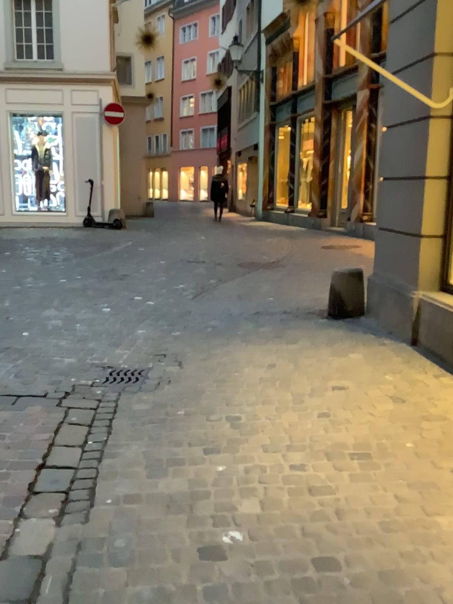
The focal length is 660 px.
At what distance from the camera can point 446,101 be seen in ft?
14.9

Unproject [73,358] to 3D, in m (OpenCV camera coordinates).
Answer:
(-1.06, 0.39, 4.52)

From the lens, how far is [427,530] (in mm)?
2328

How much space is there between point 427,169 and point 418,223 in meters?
0.38

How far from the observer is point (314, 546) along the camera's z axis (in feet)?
7.38

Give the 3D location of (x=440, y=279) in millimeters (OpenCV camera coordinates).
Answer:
(1510, -156, 4740)

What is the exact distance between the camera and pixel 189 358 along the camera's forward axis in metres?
4.56

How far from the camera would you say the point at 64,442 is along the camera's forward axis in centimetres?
315

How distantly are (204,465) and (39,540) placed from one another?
33.6 inches

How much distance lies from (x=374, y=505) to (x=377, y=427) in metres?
0.82

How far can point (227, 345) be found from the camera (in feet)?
15.9

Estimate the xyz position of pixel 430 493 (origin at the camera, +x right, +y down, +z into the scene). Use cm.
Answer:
(79, 74, 260)

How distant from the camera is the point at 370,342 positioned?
487cm

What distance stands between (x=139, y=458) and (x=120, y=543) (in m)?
0.72

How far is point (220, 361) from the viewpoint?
176 inches

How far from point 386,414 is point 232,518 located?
1304 millimetres

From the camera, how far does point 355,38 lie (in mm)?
3888
